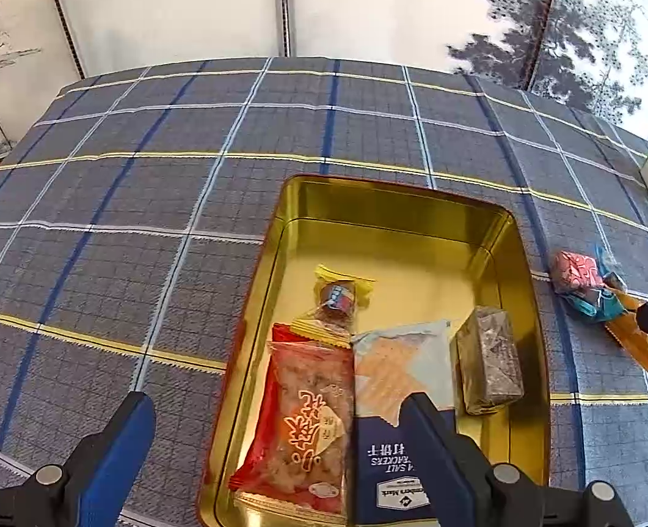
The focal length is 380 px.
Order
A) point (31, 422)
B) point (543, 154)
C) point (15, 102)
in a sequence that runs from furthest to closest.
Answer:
point (15, 102)
point (543, 154)
point (31, 422)

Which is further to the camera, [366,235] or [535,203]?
[535,203]

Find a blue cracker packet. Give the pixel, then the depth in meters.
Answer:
[387, 469], 0.167 meters

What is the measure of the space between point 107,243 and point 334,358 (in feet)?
0.725

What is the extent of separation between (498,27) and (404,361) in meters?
0.692

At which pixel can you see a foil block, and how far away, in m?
(488, 359), 0.198 m

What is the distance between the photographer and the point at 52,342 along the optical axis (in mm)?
226

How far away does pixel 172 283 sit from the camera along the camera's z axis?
26.4 cm

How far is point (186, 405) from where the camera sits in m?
0.209

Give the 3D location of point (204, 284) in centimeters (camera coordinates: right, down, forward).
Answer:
(-8.7, 1.5, 26.5)

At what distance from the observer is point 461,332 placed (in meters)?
0.234

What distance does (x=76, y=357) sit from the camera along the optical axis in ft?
0.723

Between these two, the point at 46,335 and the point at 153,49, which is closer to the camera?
the point at 46,335

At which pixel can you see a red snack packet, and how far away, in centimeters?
[311, 420], 17.4 centimeters

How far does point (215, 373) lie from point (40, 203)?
0.960 feet

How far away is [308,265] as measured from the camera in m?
0.280

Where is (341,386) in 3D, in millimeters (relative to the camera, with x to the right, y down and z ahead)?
(10, 65, 194)

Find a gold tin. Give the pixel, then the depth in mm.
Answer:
[402, 197], 274 mm

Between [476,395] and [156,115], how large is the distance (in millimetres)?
459

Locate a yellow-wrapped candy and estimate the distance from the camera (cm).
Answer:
[338, 298], 23.0 cm

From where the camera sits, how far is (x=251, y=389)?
214 mm

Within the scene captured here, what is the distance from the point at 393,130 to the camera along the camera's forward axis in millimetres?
402
